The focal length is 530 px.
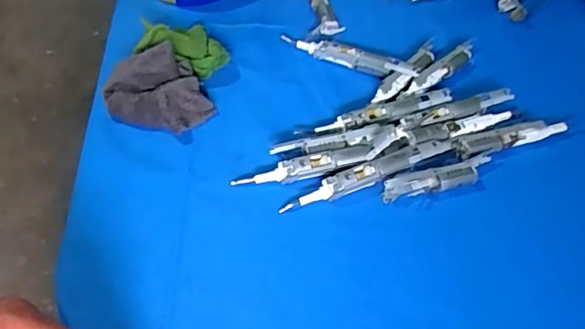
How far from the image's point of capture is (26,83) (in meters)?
1.467

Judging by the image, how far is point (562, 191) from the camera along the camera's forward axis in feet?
1.525

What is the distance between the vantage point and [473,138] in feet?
1.544

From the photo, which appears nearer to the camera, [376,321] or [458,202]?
[376,321]

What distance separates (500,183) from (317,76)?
207 millimetres

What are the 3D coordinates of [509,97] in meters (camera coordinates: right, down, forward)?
(0.204, -0.063, 0.495)

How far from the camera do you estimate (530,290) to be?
404mm

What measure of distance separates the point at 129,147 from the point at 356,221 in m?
0.213

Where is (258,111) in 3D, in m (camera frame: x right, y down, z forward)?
(-0.033, -0.051, 0.511)

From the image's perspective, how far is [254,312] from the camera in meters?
0.382

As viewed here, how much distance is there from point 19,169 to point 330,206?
3.537 ft

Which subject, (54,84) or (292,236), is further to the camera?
(54,84)

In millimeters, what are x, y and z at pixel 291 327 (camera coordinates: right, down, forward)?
(-1, 116, 375)

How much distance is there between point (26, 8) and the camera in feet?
5.462

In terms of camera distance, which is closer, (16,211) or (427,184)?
(427,184)

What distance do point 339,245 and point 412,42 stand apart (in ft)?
0.894

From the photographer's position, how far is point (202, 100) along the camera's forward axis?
1.632 feet

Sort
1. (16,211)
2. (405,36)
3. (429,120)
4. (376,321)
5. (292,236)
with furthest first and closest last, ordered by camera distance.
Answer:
(16,211) → (405,36) → (429,120) → (292,236) → (376,321)

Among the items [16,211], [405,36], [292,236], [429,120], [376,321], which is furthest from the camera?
[16,211]

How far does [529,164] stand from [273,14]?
31.8cm

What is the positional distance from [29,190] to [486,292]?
3.674 feet

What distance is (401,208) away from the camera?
43.8 cm

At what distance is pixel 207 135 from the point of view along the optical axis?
0.487m
